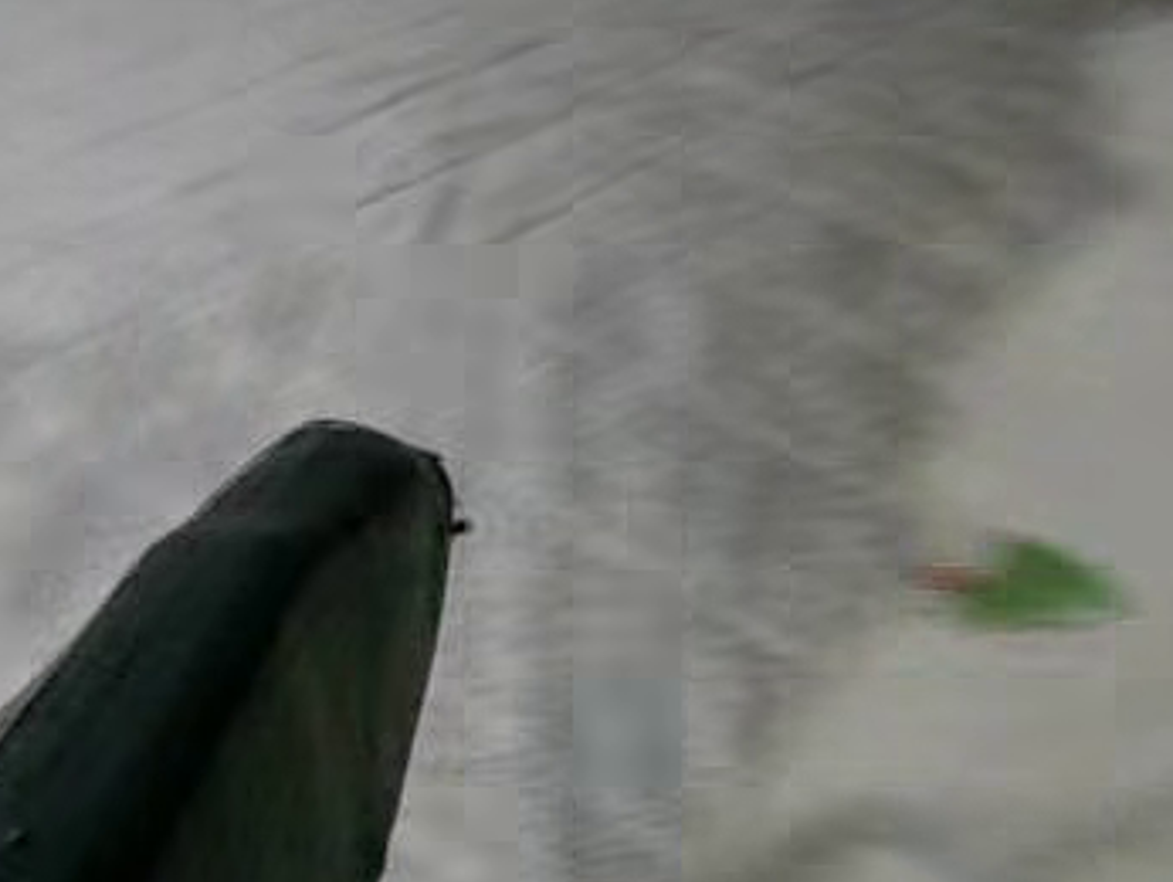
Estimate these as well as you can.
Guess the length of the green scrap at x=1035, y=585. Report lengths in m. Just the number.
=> 0.055
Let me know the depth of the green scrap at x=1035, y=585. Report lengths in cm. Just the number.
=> 40.2
